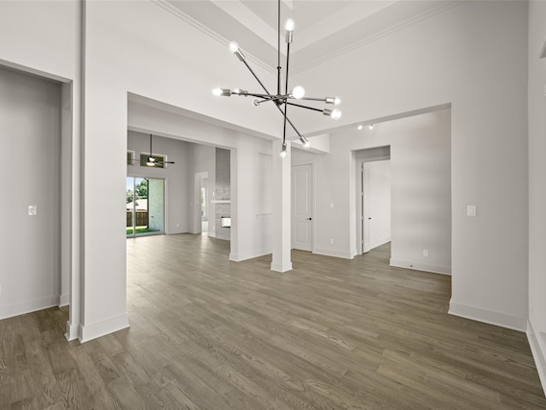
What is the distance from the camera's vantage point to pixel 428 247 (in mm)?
4882

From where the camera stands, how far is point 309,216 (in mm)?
6717

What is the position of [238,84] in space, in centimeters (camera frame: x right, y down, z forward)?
(-54, -187, 386)

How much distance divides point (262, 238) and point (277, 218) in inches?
56.9

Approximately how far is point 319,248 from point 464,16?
496cm

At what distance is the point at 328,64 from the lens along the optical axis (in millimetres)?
4027

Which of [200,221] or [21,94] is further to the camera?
[200,221]

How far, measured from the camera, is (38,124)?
3014 millimetres

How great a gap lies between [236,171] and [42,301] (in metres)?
3.77

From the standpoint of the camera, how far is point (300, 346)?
2300 mm

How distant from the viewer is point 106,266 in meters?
2.50

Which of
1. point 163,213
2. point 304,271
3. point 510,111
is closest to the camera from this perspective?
point 510,111

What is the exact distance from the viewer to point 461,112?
2909 millimetres

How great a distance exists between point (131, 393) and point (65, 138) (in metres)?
3.03

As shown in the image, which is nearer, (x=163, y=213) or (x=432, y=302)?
(x=432, y=302)

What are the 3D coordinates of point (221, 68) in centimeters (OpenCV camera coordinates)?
(-75, -196, 358)

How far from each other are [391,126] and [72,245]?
224 inches

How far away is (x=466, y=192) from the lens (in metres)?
2.89

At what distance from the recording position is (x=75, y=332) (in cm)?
240

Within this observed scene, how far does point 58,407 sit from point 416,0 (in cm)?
493

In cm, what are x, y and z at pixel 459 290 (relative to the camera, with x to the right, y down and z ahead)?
(218, 100, 292)

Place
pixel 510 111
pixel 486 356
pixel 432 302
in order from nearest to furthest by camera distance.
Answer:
pixel 486 356 < pixel 510 111 < pixel 432 302

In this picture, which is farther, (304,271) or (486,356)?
(304,271)
